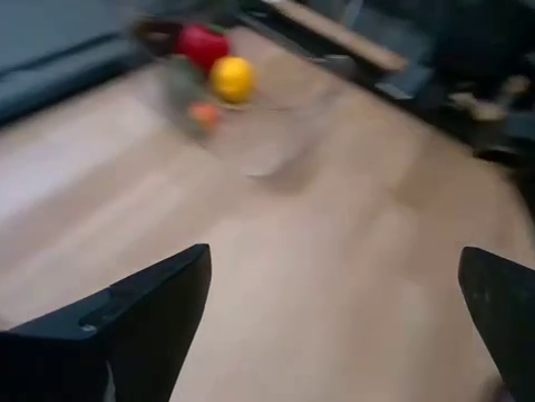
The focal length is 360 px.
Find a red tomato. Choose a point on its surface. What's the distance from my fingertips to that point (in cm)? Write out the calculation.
Where the fingertips would meet: at (330, 268), depth: about 11.0 cm
Red tomato: at (201, 44), depth: about 47.0 cm
Forward = object depth - fingertip depth = 47.0 - 11.0 = 36.0 cm
Right of the fingertips: about -13.6 cm
Down from the fingertips: about -22.9 cm
Total distance = sqrt(forward^2 + right^2 + down^2) = sqrt(36.0^2 + (-13.6)^2 + (-22.9)^2) = 44.8 cm
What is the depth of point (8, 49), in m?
0.454
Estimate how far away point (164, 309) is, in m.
0.080
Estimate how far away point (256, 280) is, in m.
0.346
